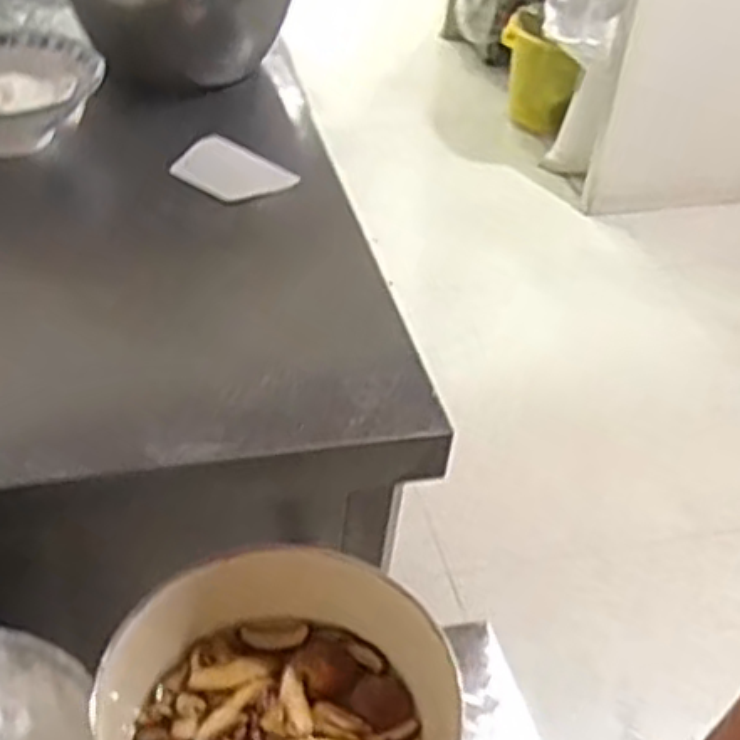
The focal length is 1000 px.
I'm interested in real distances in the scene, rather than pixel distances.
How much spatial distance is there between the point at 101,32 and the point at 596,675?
3.795 ft

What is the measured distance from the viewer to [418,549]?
66.15 inches

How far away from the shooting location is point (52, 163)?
39.36 inches

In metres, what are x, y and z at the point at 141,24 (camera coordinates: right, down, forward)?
(-0.235, -0.355, 1.018)

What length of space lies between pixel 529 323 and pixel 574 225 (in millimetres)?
305

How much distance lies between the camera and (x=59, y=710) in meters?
0.57

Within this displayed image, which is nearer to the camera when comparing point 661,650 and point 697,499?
point 661,650

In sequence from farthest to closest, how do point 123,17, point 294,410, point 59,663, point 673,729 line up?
point 673,729, point 123,17, point 294,410, point 59,663

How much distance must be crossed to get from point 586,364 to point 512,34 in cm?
99.5

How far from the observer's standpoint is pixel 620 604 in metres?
1.62

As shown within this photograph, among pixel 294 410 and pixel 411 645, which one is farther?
pixel 294 410

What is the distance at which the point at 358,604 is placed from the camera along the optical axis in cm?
62.1

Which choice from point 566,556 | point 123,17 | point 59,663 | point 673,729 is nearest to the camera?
point 59,663

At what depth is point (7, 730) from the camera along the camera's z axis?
1.901ft

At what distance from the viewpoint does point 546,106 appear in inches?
112.49

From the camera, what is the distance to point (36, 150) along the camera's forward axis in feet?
3.15

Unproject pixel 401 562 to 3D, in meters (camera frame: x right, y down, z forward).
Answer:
(0.052, 0.317, 1.654)

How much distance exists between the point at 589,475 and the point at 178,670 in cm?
130.6

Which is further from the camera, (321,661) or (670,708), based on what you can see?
(670,708)

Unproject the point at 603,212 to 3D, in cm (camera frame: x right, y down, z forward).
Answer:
(58.7, -39.8, 254.4)

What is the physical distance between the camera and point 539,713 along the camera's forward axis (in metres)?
1.49

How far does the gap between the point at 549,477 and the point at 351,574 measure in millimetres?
1226

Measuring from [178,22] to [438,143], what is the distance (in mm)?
1612
